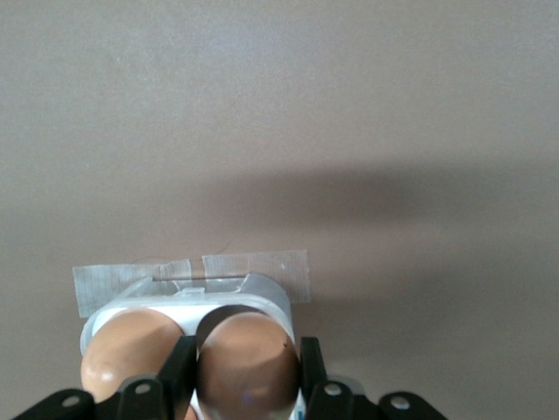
(1) When you look at this photo, can you tell me which of the two, point <1, 60> or the brown egg near <248, 359>, is positioned farther away from the camera that took it?
Solution: point <1, 60>
(2) What's the z-distance of the box near <261, 295> from the camera? Answer in cm.
Solution: 18.4 cm
(3) Point <404, 388> closer than 9 cm to the lens?
Solution: no
(4) Length of the straight line joining point <480, 46> and point <23, 191>? Answer in cm.
Solution: 24.4 cm
